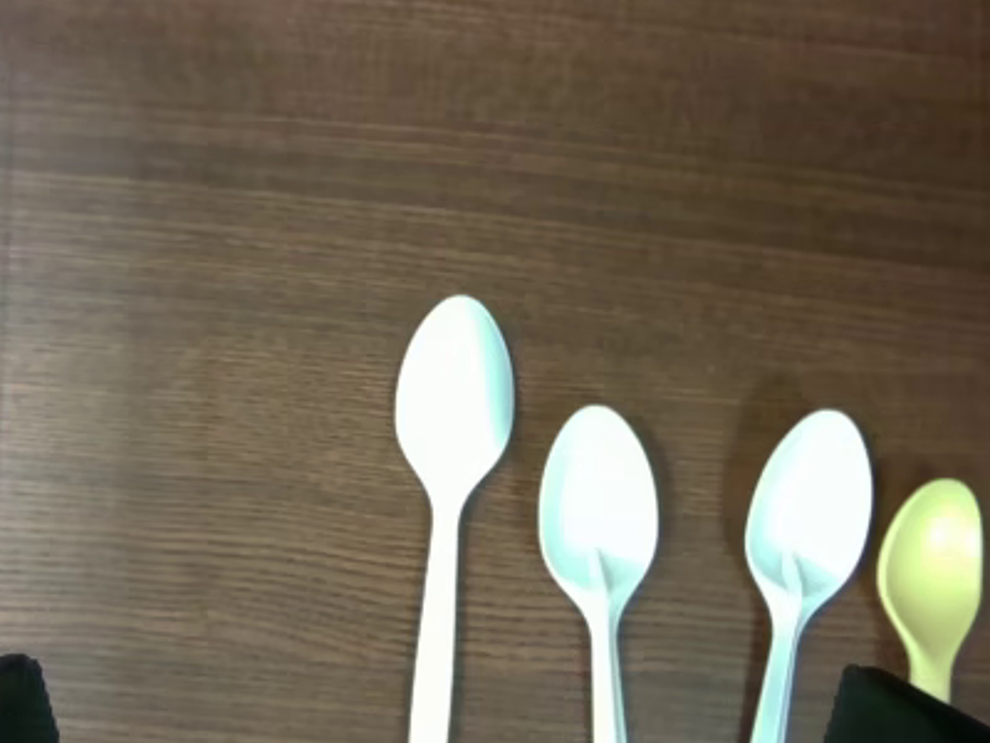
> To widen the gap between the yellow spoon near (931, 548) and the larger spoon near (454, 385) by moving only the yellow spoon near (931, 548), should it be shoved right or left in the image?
right
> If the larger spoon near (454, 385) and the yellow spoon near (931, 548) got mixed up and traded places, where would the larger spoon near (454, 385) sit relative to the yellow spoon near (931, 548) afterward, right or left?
right
